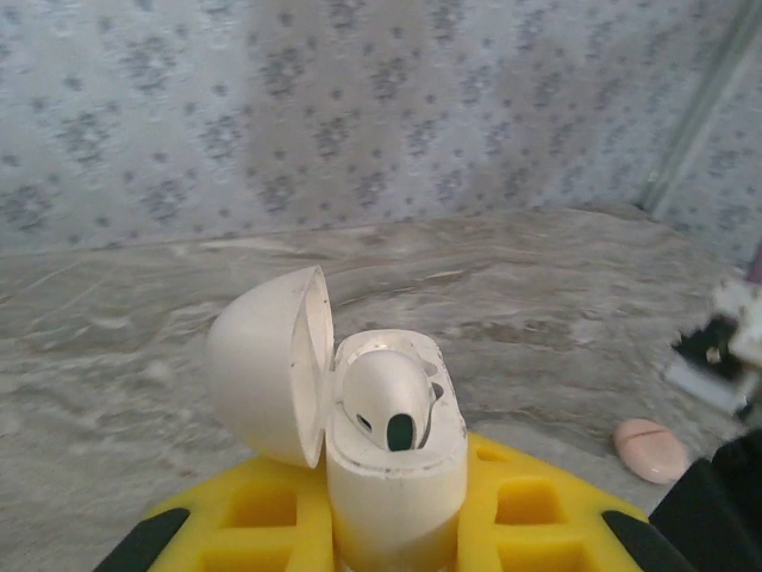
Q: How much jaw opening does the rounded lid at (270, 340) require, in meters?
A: 0.016m
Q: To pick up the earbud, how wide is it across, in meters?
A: 0.012m
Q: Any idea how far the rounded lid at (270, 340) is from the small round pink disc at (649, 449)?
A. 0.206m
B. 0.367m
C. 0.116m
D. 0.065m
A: B
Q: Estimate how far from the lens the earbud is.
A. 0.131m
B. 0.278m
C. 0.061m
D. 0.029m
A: C
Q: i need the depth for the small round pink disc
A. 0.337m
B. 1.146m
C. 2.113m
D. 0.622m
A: A
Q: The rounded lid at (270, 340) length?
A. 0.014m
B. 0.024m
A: B
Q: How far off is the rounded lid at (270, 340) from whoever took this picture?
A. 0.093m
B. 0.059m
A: B
